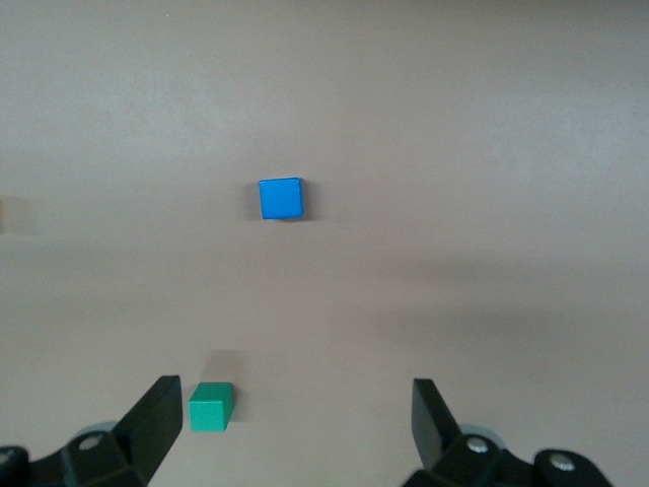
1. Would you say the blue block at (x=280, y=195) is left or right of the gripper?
left
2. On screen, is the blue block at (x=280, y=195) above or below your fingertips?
above
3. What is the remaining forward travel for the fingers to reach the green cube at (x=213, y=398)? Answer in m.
0.371 meters
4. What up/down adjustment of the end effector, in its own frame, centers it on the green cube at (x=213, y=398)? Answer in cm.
20.2 centimeters down
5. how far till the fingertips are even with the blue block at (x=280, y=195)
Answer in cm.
34.0 centimeters
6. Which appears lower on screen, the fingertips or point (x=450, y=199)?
the fingertips
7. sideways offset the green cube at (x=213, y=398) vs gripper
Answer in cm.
14.7 centimeters to the left
